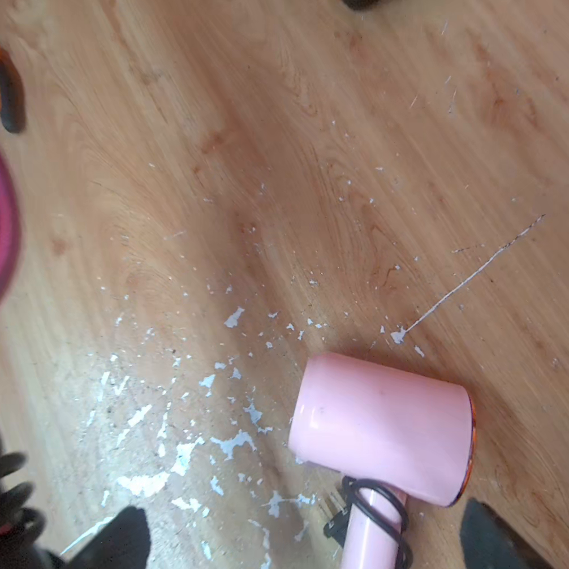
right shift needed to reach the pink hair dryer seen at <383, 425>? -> yes
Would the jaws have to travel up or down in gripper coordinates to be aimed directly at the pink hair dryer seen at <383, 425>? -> down
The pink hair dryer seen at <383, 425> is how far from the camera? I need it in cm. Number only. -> 23.5
